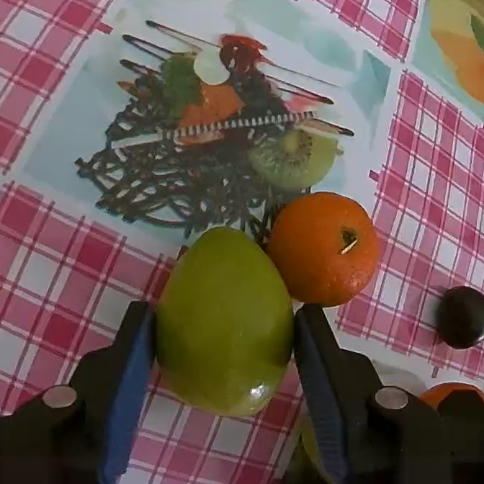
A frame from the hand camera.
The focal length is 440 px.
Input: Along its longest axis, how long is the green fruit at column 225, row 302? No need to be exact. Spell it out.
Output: Five centimetres
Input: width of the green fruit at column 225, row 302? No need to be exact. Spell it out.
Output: Four centimetres
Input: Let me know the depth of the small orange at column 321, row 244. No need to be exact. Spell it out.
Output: Thirteen centimetres
